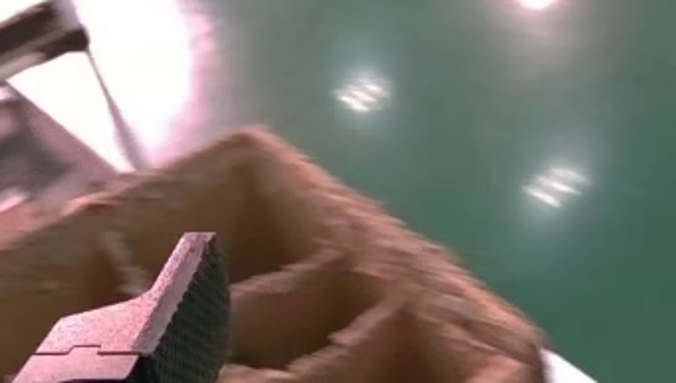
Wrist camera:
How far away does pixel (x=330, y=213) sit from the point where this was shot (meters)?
0.478 meters

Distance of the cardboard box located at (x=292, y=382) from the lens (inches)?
15.8 inches

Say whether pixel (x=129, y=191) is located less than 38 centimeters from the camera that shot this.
no

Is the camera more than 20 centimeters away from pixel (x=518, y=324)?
yes

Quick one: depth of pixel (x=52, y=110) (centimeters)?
170.2 centimeters

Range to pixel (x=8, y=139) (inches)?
68.0 inches

